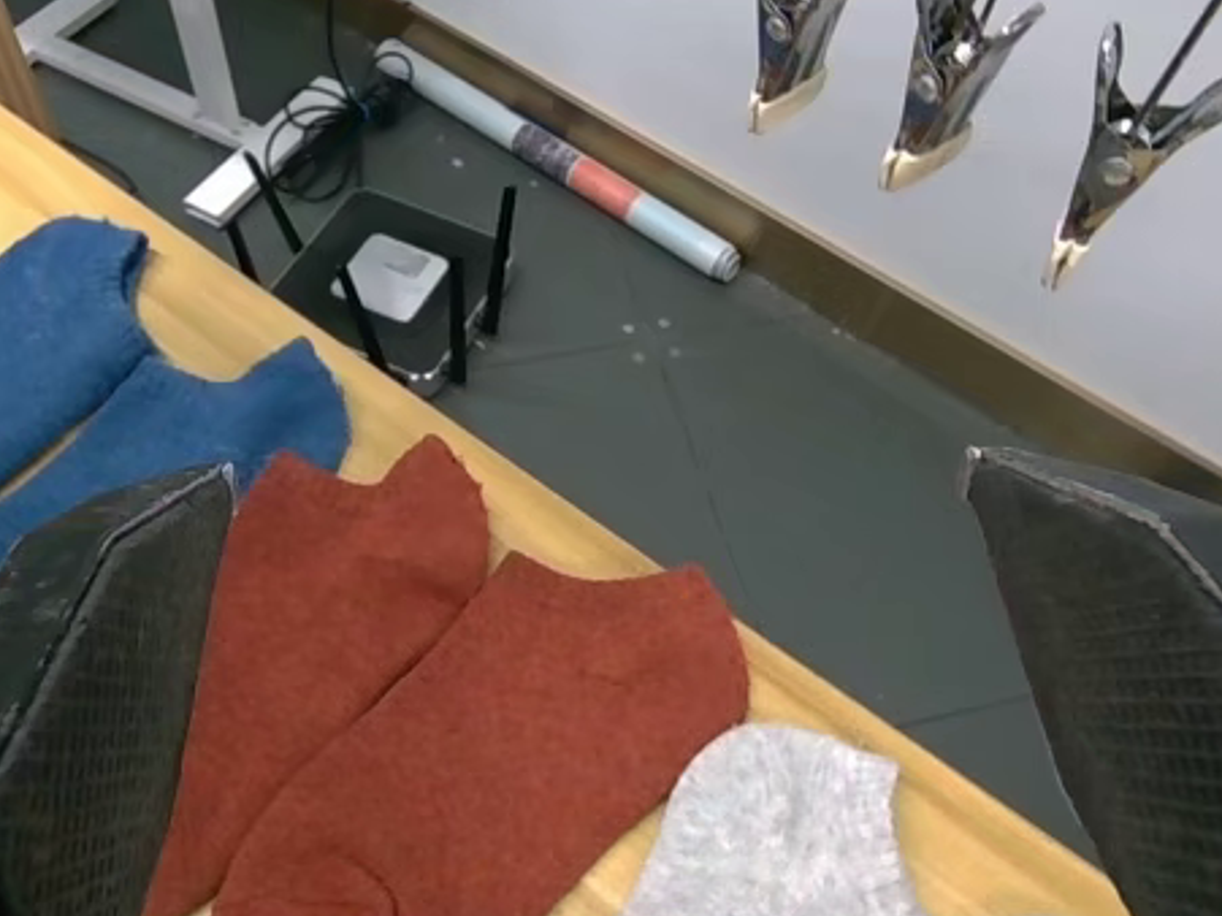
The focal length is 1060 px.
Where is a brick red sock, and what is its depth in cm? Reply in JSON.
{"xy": [396, 871], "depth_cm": 30.8}
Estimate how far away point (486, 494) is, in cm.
39.0
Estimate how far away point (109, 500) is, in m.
0.09
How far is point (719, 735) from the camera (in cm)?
33.6
